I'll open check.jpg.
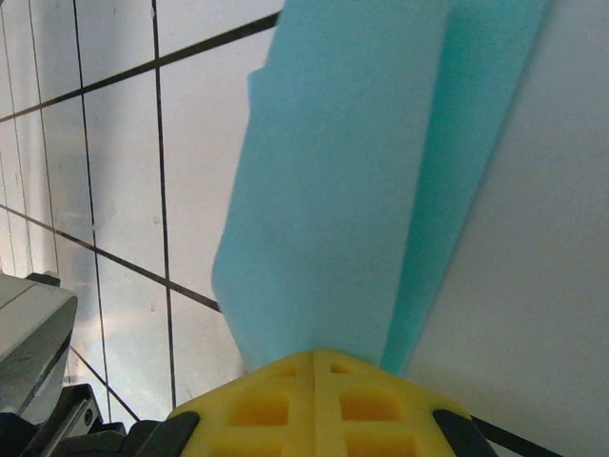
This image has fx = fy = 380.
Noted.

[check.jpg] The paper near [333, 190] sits 10.1 cm from the camera.
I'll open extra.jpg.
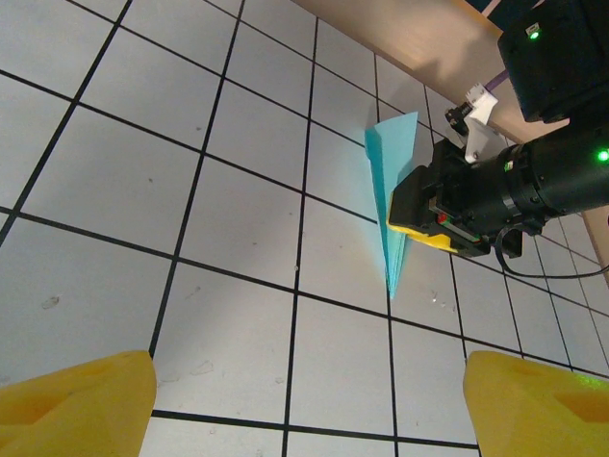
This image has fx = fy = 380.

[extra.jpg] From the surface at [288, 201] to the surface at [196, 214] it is 8.8 cm.
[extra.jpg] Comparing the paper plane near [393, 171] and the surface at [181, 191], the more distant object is the paper plane near [393, 171].
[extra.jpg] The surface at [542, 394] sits 6.8 cm from the camera.
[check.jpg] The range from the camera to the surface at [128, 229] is 20.6 cm.
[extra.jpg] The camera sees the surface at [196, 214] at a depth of 29.5 cm.
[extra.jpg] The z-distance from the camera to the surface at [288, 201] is 34.9 cm.
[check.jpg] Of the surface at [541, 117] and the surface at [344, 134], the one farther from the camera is the surface at [344, 134].
